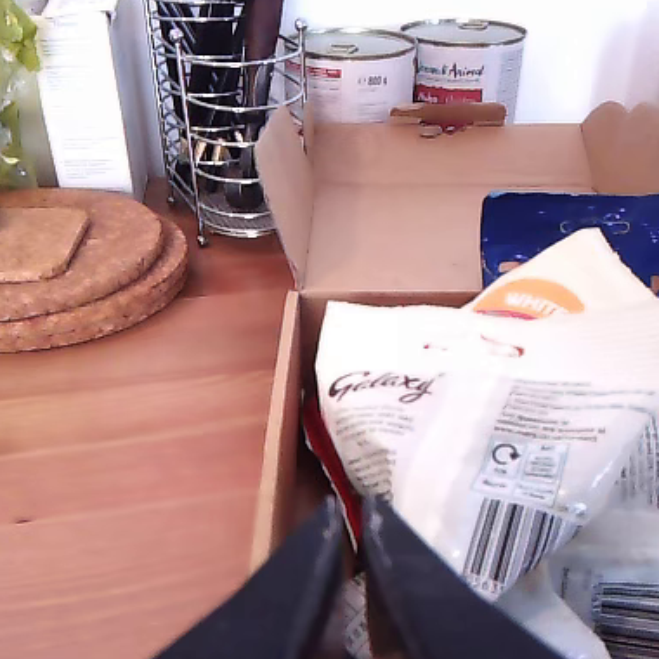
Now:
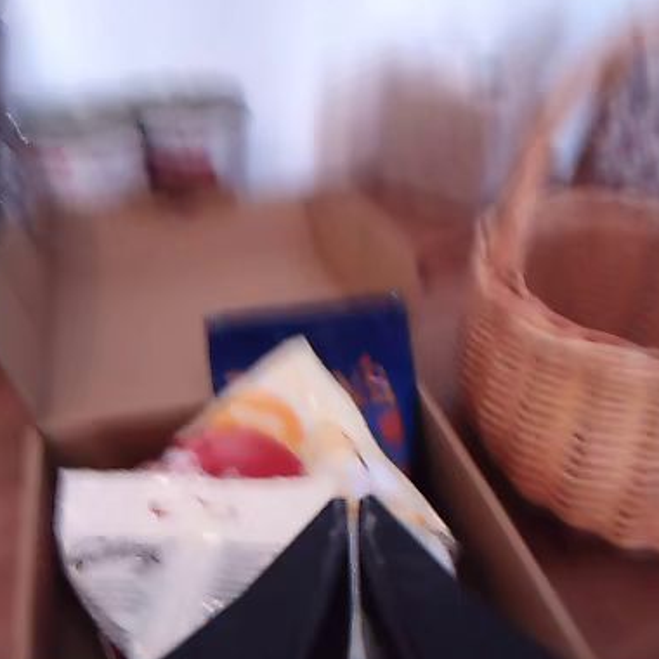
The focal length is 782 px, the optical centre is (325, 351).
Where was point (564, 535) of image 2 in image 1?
out of view
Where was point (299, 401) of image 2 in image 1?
[588, 290]
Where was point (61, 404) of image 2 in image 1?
[320, 280]
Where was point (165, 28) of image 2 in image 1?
out of view
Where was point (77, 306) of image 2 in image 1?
[337, 210]
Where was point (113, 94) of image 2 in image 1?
[389, 32]
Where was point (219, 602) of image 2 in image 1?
[502, 442]
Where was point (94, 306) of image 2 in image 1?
[355, 211]
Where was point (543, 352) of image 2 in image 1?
out of view
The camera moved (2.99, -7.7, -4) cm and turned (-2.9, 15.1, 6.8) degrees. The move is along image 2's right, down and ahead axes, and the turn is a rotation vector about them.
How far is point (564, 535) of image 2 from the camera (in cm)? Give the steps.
Match in image 1: out of view, so can't triangulate
Depth ≈ 42.7 cm
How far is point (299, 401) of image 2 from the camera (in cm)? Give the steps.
Match in image 1: (588, 290)
Lens distortion: small
Corrected for the turn = (588, 290) rotated by (2.9, -15.1, -6.8) degrees = (363, 236)
Shift in y = 236 - 401 = -165 px
Pixels from centre = 236 - 351 = -115 px
Depth = (focal length × move down - pixels from centre × move ahead) / shift = (782 × (-7.7) - (-115) × (-4)) / (-165) = (-6021.4 - 460) / (-165) = -6481.4 / (-165) = 39.3 cm
